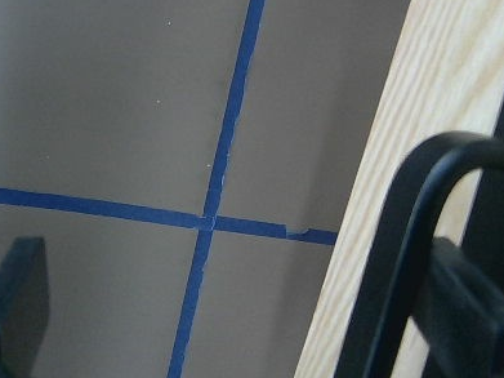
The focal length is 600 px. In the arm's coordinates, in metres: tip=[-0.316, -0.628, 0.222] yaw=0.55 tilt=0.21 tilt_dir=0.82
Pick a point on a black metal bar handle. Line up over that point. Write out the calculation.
Black metal bar handle: pixel (392, 279)
Spot straight below the gripper: (140, 119)
Gap right in the image ≈ 0.029 m
Gap up in the image ≈ 0.005 m, after correcting for the viewing angle (in raw pixels, the point is below the landing spot)
Image right, in the arm's axes = (cos(yaw), sin(yaw)) = (cos(0.55), sin(0.55)) = (0.853, 0.523)
Image up, in the arm's axes = (-sin(yaw), cos(yaw)) = (-0.523, 0.853)
Move = gap right · image right + gap up · image up = 0.029 · (0.853, 0.523) + 0.005 · (-0.523, 0.853) = (0.022, 0.019) m
Goal = tip + move = (-0.316, -0.628) + (0.022, 0.019) = (-0.294, -0.609) m
Length of the move = √(0.022² + 0.019²) = 0.029 m
Lined up to begin with (within 0.02 m)? 0.029 ≥ 0.02, so no
